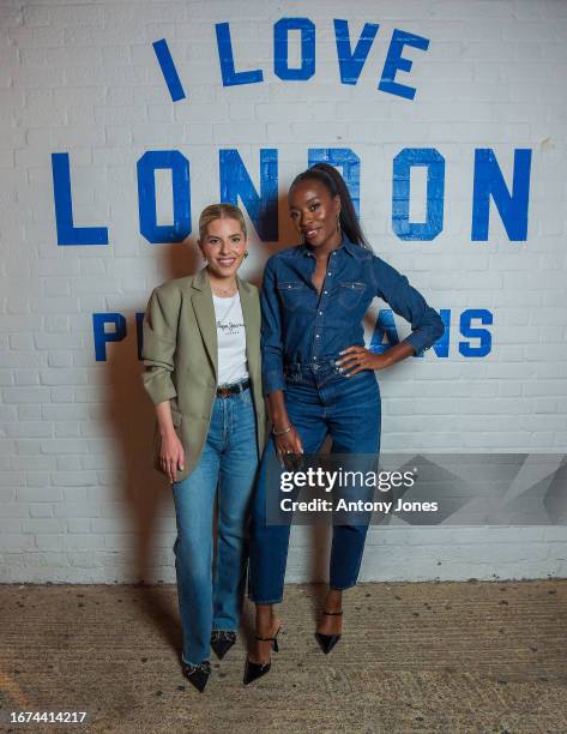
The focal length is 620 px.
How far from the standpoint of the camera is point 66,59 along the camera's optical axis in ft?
9.00

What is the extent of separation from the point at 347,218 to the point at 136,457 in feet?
5.01

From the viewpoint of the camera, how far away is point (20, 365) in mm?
2980

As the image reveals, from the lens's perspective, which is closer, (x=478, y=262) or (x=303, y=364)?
(x=303, y=364)

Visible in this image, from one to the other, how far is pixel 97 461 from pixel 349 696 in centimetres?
158

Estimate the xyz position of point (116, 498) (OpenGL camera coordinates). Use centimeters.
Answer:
(-83, -66, -311)

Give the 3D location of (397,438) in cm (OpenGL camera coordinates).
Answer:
(56, -35, -307)

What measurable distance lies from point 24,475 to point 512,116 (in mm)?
2880

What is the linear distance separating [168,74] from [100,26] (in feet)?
1.17

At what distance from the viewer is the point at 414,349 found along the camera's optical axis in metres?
2.56

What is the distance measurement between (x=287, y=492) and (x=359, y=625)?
791 mm

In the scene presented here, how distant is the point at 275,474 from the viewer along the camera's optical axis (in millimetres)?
2484

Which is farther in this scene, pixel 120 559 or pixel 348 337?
pixel 120 559

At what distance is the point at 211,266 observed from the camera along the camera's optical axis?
7.50 ft

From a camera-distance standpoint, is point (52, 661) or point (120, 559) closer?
point (52, 661)

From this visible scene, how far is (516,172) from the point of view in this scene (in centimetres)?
286

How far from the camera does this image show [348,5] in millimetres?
2719

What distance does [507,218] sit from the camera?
114 inches

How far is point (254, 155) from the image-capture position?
280 cm

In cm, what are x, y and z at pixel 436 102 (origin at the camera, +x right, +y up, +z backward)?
(69, 119, -280)

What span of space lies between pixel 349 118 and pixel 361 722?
8.05 ft
